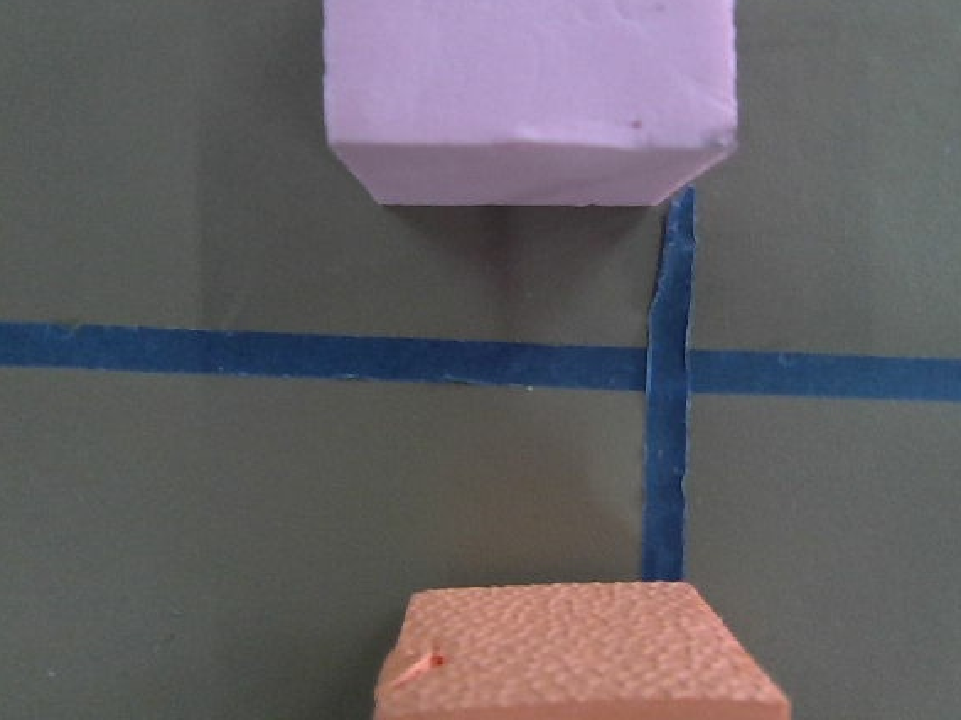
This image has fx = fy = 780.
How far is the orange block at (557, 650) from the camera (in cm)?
13.0
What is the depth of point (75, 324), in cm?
17.3
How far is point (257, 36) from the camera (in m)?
0.175
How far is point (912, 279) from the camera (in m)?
0.181
